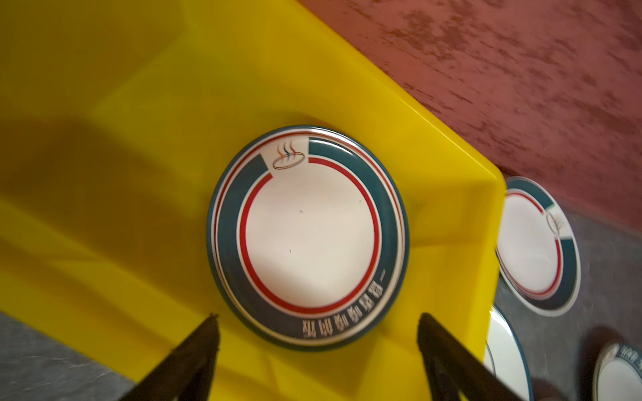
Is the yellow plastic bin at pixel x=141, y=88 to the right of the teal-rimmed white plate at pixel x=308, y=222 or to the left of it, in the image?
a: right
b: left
b
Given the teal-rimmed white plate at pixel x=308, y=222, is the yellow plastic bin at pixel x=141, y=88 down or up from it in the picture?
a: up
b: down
a
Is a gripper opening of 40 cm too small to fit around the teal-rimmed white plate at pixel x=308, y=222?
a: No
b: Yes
a
